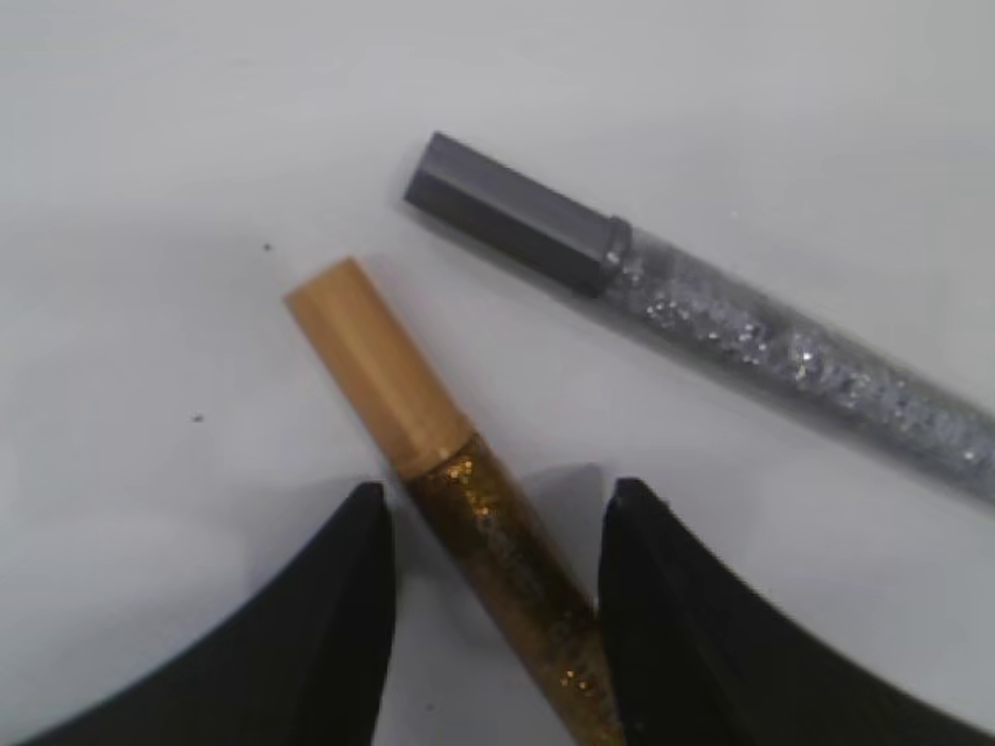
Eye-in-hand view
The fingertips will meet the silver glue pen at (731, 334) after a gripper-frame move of 0.037 m to the right, 0.026 m up and 0.007 m forward.
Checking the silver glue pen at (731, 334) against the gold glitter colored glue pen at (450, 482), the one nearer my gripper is the gold glitter colored glue pen.
